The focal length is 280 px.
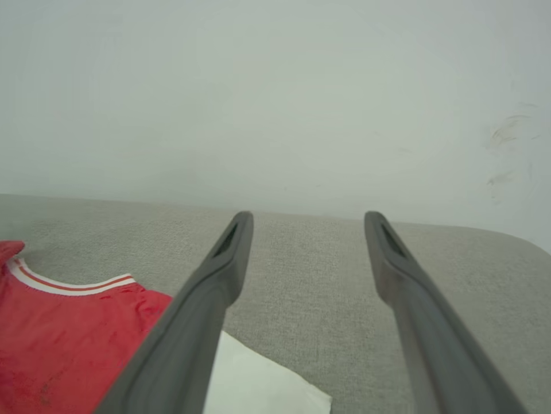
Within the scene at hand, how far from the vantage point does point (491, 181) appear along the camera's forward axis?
1.669 ft

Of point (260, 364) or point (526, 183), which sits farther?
point (526, 183)

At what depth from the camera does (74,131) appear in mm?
634

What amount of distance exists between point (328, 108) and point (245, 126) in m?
0.17

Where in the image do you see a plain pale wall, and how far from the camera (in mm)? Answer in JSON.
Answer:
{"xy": [307, 87], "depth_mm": 502}

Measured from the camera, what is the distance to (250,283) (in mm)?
283

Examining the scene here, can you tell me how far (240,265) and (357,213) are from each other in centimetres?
53.9

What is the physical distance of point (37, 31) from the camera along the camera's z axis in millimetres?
552

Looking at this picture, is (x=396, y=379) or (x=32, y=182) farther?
(x=32, y=182)

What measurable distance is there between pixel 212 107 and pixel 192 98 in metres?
0.04

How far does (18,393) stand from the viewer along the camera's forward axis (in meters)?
0.20

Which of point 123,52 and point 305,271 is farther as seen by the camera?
point 123,52

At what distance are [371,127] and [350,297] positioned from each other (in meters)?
0.36

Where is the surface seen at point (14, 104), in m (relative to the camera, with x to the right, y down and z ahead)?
(-0.567, -0.221, 0.632)

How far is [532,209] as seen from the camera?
51.7 centimetres

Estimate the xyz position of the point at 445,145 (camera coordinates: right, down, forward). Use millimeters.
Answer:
(323, -118, 498)

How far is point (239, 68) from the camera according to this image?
511 mm

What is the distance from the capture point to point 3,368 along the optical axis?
0.690 ft
